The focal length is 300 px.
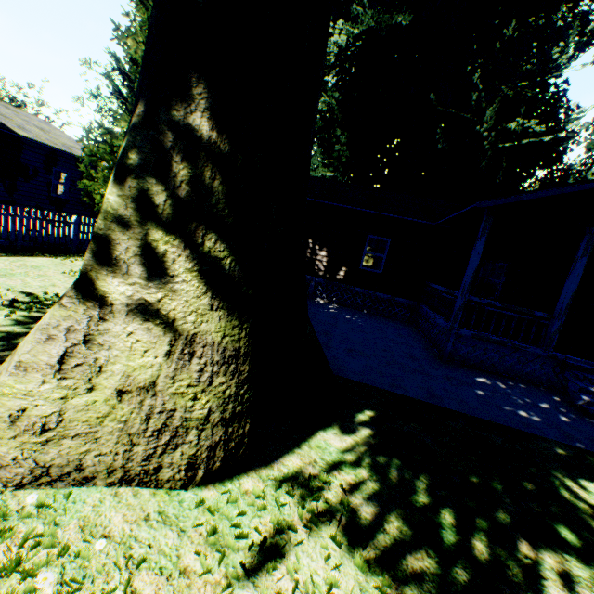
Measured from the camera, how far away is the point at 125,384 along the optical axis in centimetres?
253

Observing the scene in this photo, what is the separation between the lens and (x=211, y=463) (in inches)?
108

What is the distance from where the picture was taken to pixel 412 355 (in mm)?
8680

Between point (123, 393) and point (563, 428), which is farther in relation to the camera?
point (563, 428)

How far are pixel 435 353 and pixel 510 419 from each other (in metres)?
3.77

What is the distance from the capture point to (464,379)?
766cm

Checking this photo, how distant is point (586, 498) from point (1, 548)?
20.3ft

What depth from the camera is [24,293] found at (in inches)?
261

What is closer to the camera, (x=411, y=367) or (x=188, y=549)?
(x=188, y=549)

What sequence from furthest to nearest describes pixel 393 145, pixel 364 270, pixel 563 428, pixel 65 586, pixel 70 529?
pixel 393 145 → pixel 364 270 → pixel 563 428 → pixel 70 529 → pixel 65 586

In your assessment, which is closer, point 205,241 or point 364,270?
point 205,241

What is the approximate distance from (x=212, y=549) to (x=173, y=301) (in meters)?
1.97

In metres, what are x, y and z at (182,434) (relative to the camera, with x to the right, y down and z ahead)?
(-1.02, 1.22, 2.63)

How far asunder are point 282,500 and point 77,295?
8.79ft

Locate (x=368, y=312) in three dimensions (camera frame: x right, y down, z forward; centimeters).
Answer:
(337, 73, 1410)

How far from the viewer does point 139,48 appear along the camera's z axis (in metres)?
13.2

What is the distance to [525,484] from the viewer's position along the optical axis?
394 cm

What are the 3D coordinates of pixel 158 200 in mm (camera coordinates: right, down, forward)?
(-1193, -826, 2553)

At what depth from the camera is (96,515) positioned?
2.33 meters

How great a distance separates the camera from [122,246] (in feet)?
8.49

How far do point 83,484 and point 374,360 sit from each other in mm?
6251

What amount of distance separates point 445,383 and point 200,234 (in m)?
6.72

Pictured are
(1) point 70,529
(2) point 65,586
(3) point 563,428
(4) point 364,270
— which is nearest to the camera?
(2) point 65,586
